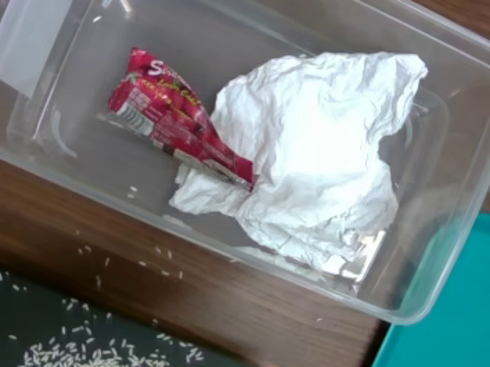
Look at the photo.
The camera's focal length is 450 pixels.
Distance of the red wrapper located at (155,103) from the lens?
34.5 centimeters.
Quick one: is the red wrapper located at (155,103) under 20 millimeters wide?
No.
